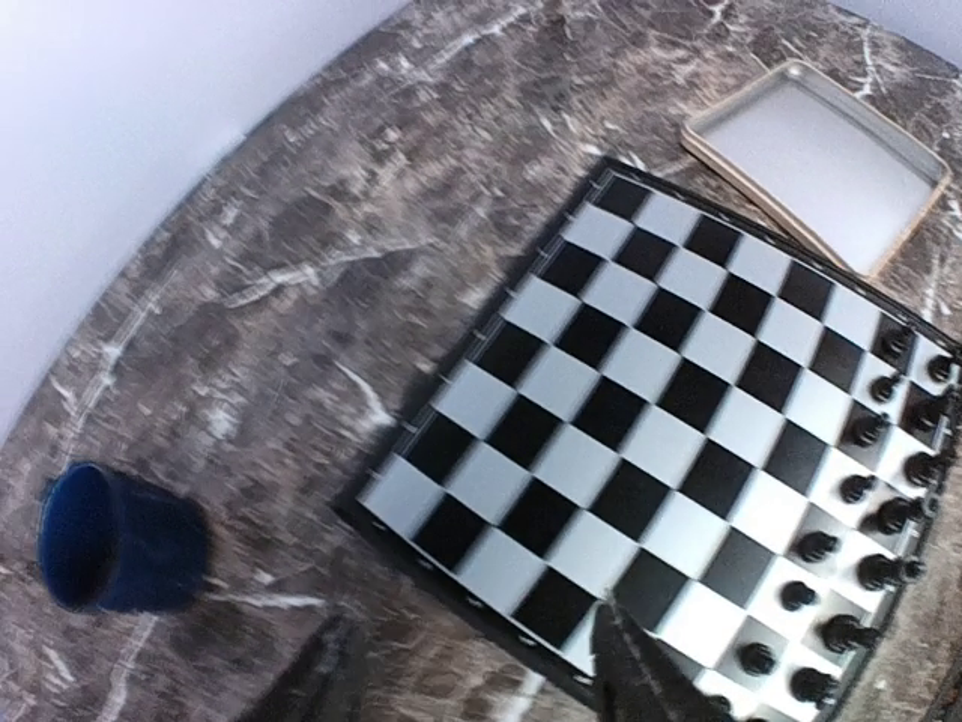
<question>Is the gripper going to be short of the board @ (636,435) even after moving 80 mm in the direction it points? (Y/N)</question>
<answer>Y</answer>
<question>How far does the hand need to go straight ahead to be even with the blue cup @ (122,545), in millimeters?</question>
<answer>92 mm ahead.</answer>
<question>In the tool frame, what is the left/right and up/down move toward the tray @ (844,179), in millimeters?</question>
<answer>Aligning the claw with the tray @ (844,179) in the end effector's frame takes 269 mm to the right and 91 mm up.</answer>
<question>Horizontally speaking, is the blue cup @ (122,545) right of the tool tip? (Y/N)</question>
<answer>N</answer>
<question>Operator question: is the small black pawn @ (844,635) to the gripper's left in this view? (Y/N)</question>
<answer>N</answer>
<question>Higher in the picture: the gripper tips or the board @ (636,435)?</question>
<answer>In the picture, the board @ (636,435) appears higher than the gripper tips.</answer>
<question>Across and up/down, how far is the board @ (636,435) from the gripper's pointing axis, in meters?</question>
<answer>To center the board @ (636,435) on the tool axis, the gripper moves 0.08 m to the right and 0.05 m down.</answer>
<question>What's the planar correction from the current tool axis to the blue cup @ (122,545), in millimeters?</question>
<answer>You'd move 181 mm to the left and 85 mm down.</answer>
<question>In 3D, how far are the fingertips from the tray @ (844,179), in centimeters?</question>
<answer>My estimate: 38 cm.</answer>
